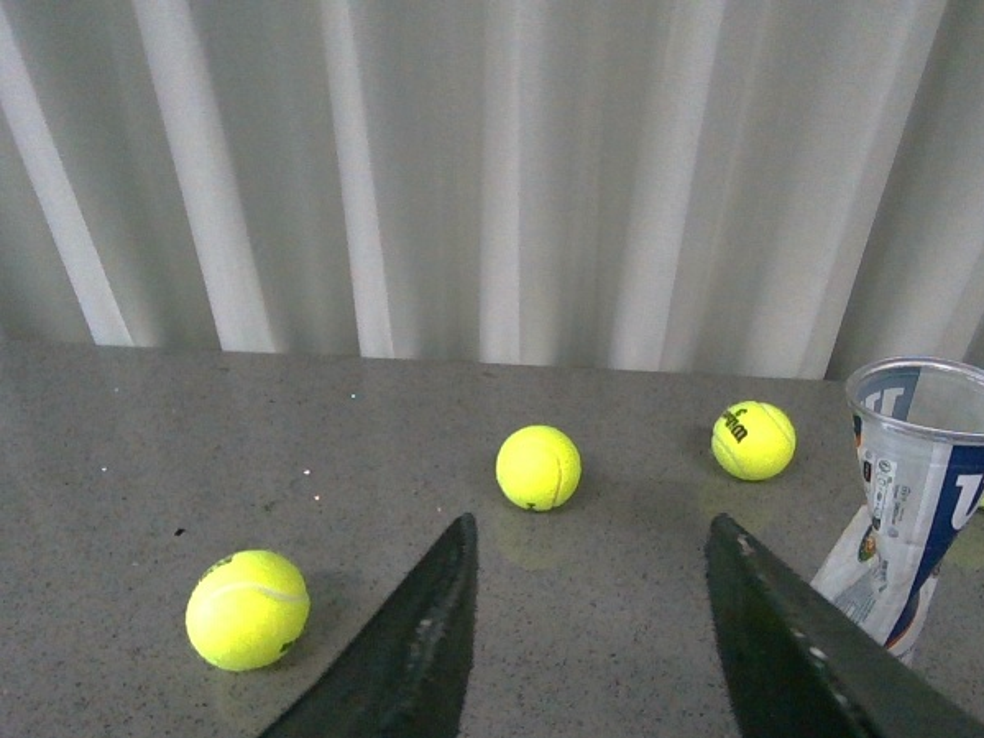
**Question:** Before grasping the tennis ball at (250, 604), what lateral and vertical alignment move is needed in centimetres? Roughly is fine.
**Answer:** Left: 16 cm, then down: 21 cm.

